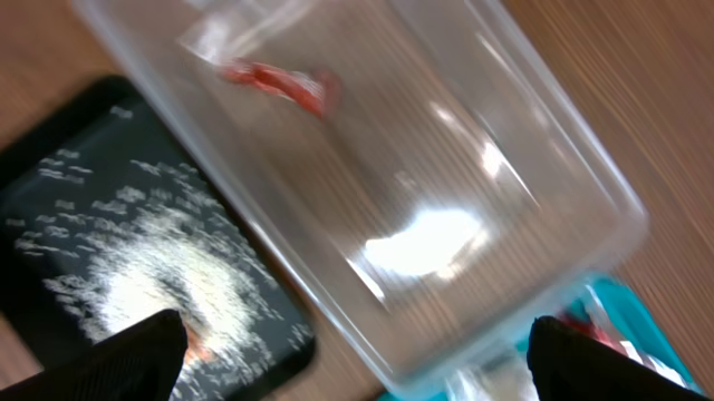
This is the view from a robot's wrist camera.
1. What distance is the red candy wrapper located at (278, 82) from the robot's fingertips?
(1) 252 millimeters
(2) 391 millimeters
1
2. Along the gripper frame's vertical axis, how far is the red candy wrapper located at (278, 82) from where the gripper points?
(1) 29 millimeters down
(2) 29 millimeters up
2
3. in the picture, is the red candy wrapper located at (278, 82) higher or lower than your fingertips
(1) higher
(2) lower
1
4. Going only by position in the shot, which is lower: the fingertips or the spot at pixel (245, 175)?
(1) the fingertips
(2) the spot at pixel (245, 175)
1
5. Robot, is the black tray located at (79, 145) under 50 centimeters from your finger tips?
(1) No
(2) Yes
2
